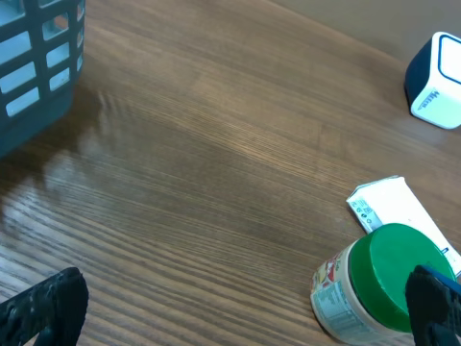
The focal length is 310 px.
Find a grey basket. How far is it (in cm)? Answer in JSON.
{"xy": [12, 39], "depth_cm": 17.8}
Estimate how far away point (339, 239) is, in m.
0.30
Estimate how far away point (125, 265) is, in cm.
22.6
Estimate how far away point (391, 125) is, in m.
0.45
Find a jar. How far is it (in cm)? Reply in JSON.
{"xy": [359, 307], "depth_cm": 19.8}
